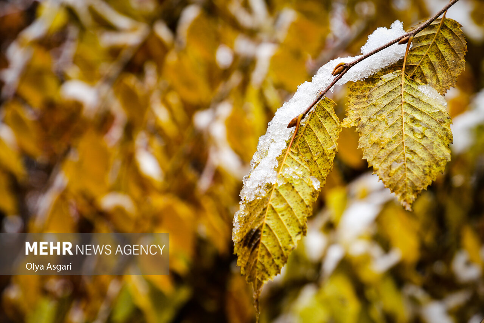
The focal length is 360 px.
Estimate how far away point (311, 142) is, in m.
0.129
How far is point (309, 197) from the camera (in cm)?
12.4
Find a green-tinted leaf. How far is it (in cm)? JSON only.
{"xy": [287, 198], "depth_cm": 12.6}
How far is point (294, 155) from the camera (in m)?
0.128
